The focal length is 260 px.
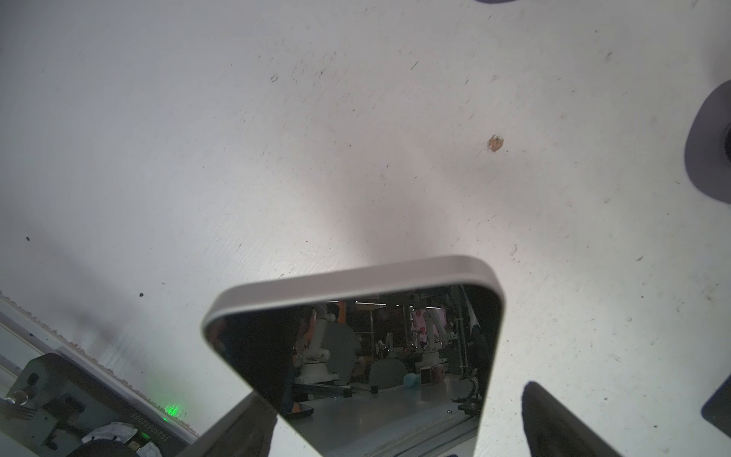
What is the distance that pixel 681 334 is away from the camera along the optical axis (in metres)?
0.215

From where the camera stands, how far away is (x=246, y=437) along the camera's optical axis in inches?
2.87

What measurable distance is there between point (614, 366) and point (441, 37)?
285 mm

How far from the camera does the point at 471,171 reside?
0.647ft

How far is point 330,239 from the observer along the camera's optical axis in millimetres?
200

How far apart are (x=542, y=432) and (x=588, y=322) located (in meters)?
0.181

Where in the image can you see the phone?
[356, 336]

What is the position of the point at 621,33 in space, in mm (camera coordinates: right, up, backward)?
(169, 151, -189)

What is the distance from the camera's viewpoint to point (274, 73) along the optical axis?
0.187 meters

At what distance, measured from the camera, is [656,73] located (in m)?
0.192

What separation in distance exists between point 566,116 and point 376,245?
17.2 centimetres

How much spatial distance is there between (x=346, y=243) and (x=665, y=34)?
280 mm

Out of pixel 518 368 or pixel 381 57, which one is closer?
pixel 381 57

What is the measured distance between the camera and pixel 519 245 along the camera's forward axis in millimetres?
204

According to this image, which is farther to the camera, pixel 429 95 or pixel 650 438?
pixel 650 438

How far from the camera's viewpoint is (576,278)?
0.681 ft

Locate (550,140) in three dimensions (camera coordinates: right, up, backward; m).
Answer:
(0.122, 0.078, -0.196)
